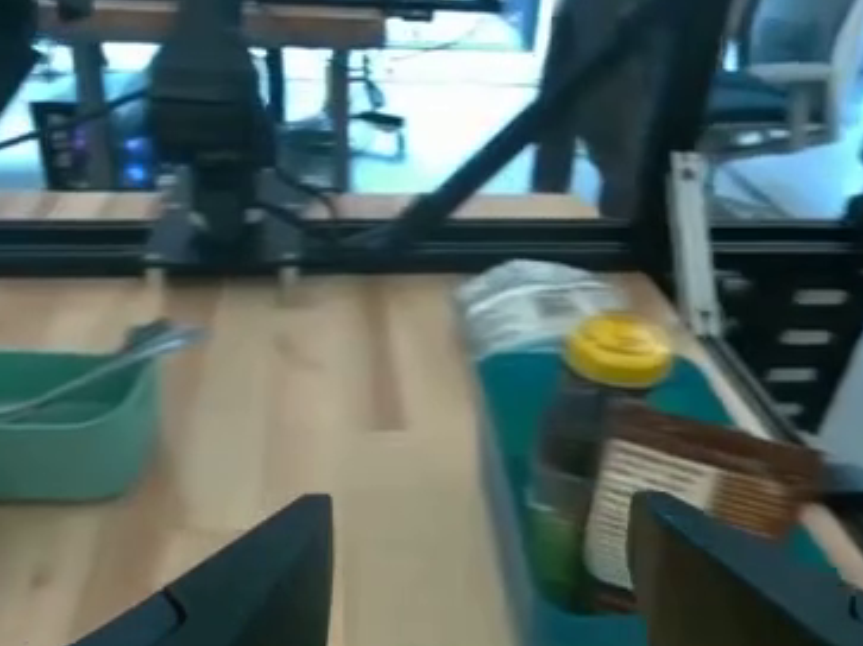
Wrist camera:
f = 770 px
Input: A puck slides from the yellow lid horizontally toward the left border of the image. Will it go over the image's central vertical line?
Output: Yes.
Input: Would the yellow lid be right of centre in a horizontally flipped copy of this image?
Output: No.
